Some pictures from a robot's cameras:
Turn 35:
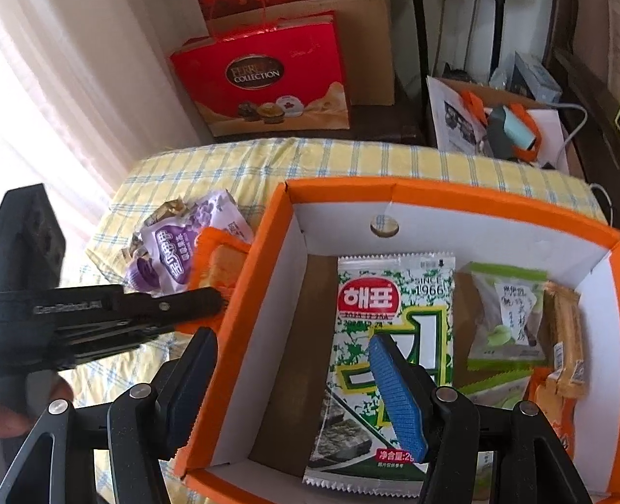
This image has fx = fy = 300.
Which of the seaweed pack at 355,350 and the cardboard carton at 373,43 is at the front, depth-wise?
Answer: That would be the seaweed pack.
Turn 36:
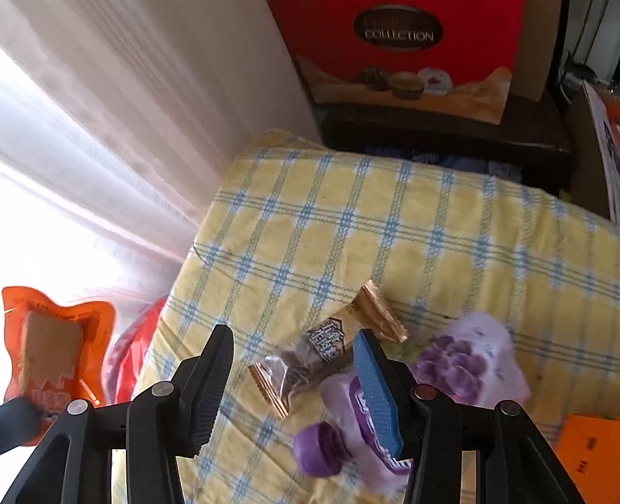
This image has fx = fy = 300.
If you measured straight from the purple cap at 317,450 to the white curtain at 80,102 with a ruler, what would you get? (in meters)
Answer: Just about 0.235 meters.
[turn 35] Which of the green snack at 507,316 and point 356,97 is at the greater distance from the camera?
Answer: Point 356,97 is more distant.
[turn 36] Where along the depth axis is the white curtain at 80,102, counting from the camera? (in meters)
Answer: It's roughly 0.125 meters from the lens.
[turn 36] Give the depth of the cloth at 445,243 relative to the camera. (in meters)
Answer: 0.168 meters.
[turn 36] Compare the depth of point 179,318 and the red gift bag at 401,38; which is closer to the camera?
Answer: Point 179,318 is closer.
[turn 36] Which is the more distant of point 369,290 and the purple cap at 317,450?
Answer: Point 369,290, it's more distant.
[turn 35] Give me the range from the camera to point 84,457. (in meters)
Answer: It's about 0.047 meters away.
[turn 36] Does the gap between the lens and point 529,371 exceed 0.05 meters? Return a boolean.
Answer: true
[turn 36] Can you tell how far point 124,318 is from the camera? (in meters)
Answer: It's roughly 0.397 meters from the lens.
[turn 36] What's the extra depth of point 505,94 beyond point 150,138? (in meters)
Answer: Depth difference is 0.147 meters.
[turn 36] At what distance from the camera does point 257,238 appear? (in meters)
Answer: Close to 0.210 meters.
